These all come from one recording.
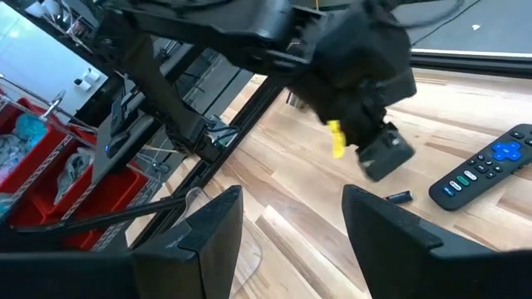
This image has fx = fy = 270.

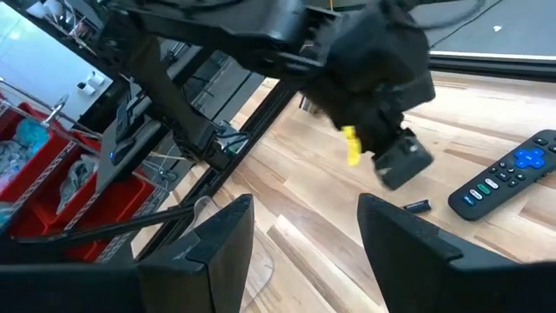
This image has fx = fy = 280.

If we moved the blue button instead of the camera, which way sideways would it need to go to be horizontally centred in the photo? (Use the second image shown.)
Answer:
left
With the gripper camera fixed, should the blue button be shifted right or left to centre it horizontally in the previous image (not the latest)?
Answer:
left
